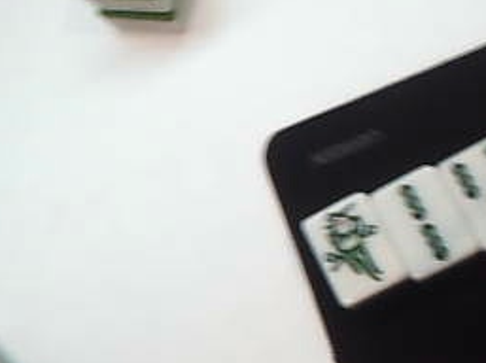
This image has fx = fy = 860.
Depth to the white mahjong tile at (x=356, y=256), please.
15.0in.

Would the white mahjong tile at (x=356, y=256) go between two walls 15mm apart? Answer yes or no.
No.

